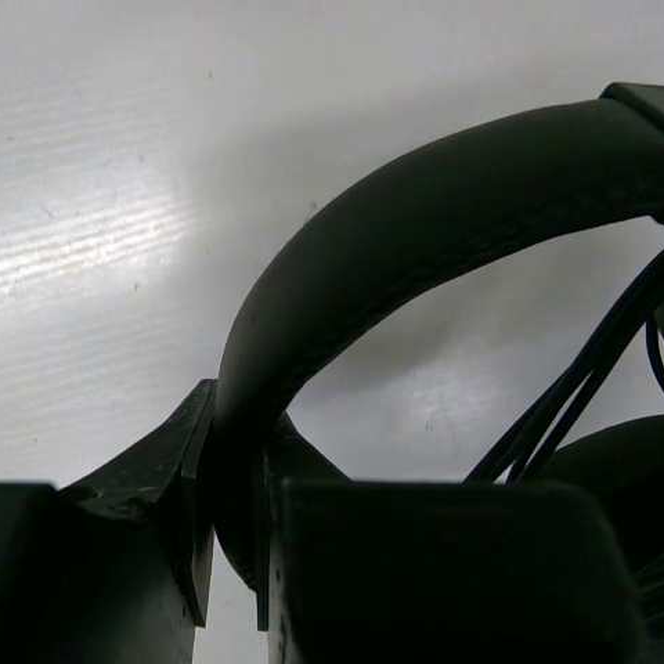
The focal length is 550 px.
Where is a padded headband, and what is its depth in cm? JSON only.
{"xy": [505, 186], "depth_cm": 8.0}
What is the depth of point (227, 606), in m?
0.288
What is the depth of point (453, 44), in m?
0.234
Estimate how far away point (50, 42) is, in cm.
22.2
